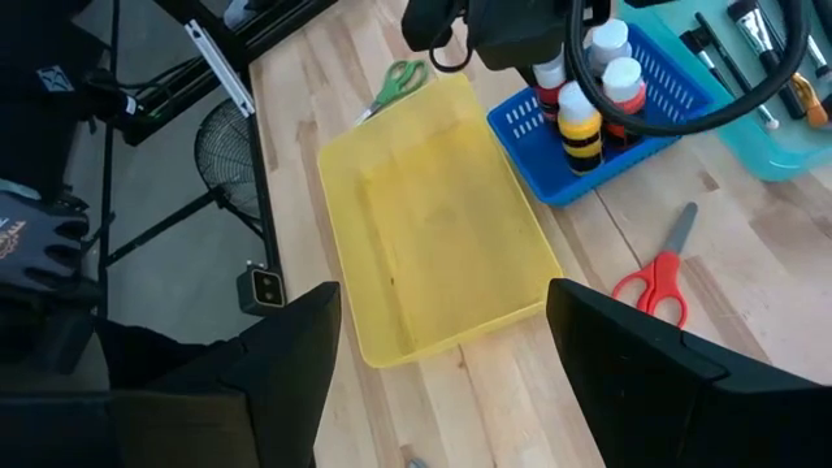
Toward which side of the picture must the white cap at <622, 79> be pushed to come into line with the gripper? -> left
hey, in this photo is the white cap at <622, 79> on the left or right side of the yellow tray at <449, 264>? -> right
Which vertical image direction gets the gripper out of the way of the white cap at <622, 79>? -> down
